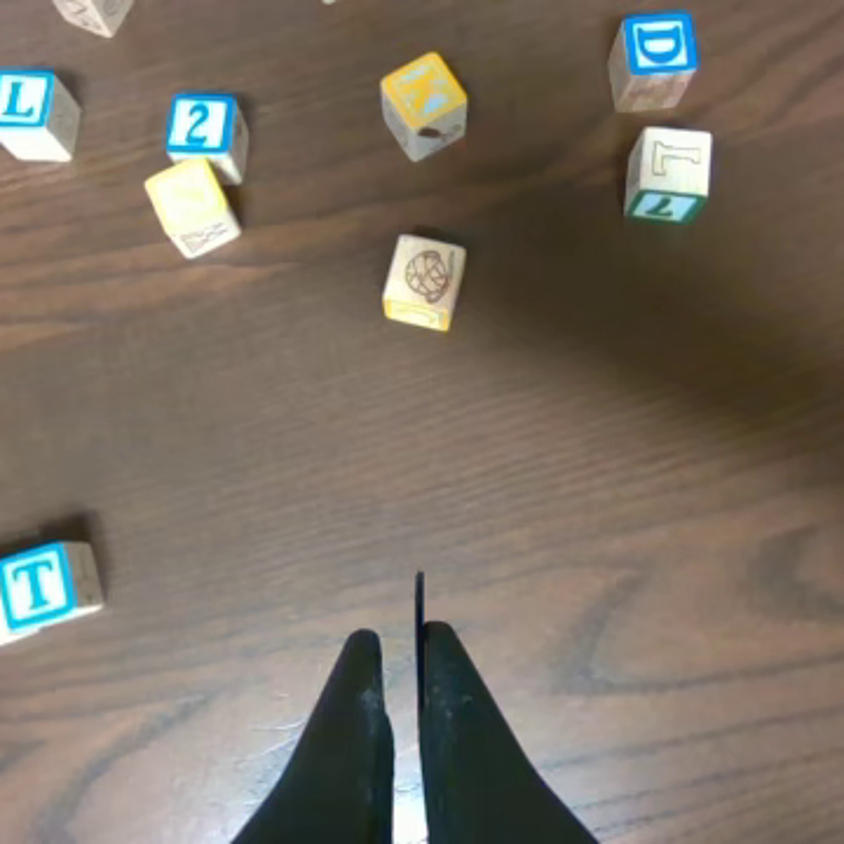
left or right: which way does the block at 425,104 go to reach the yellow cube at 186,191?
left
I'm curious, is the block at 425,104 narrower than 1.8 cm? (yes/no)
no
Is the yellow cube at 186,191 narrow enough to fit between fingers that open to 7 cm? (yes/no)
yes
